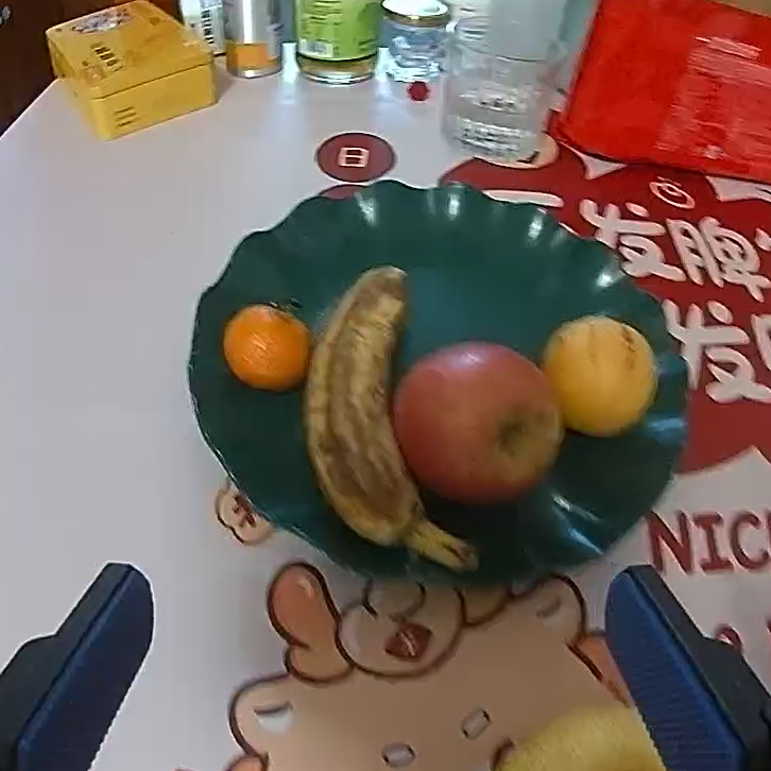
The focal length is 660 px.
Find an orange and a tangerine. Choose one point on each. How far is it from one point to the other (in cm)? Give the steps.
Orange: pixel (601, 374), depth ≈ 26.8 cm
Tangerine: pixel (267, 347), depth ≈ 28.3 cm
Offset across the image ≈ 14.4 cm
Depth offset = 28.3 − 26.8 = 1.5 cm
Distance = √(offset across the image² + depth offset²) = √(14.4² + 1.5²) = 14.5 cm
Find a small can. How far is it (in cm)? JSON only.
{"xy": [254, 11], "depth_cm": 46.0}
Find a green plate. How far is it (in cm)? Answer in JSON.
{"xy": [482, 255], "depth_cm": 36.2}
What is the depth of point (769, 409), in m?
0.33
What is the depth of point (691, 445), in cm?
30.9
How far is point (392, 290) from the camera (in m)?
0.31
